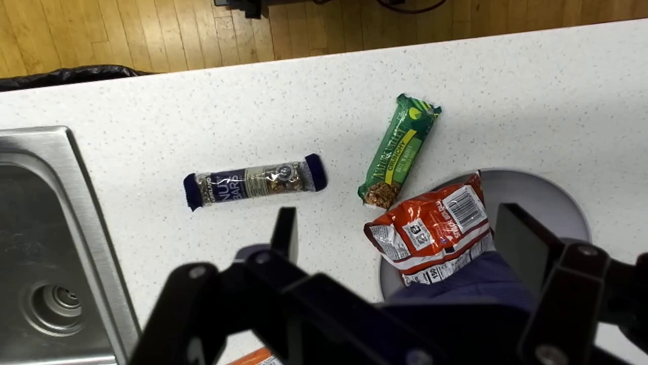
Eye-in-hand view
### the worktop at x=152, y=101 further than 60 cm from cam
no

### Give an estimate of the distance between the spot at x=568, y=265 and the worktop at x=152, y=101.
41.5 cm

### The spot at x=340, y=268 from the spot at x=578, y=30, distance?
37.5 cm

### From the camera, how far is the spot at x=578, y=30?
39.1 cm

### What's the camera depth reading for the spot at x=630, y=137?
42.6 cm

### Tell me the distance from the camera to the spot at x=265, y=203.
44.8 cm

### How far away from the viewer does the spot at x=436, y=160 sit?
43.2 cm

### At what distance from the camera does the spot at x=121, y=152 appear?
42.7 cm

